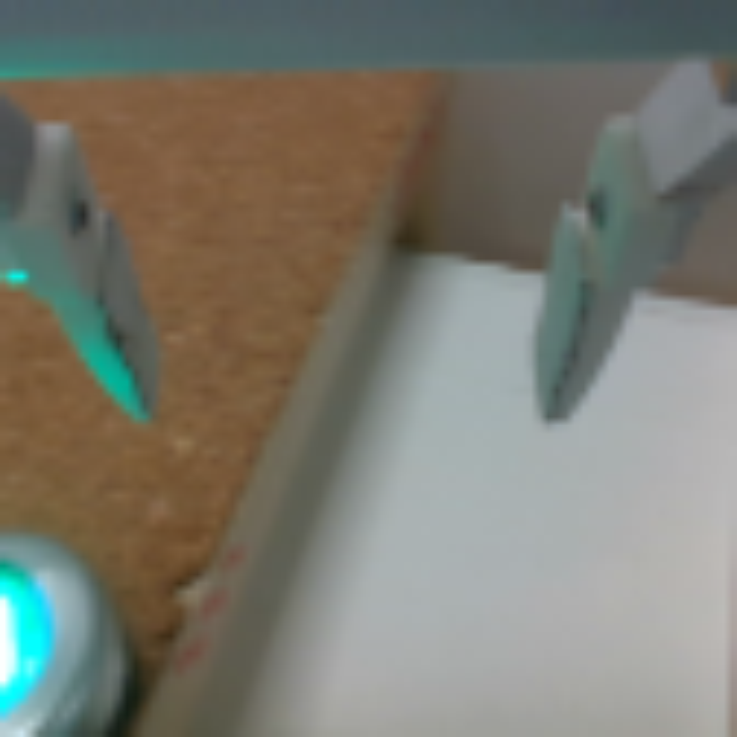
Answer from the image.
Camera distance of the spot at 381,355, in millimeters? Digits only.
462

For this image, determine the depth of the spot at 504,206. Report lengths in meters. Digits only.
0.536

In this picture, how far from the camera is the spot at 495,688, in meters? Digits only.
0.347

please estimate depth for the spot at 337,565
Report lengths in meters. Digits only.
0.382

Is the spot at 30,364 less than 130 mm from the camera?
No.

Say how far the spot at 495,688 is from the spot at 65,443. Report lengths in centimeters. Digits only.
18.1

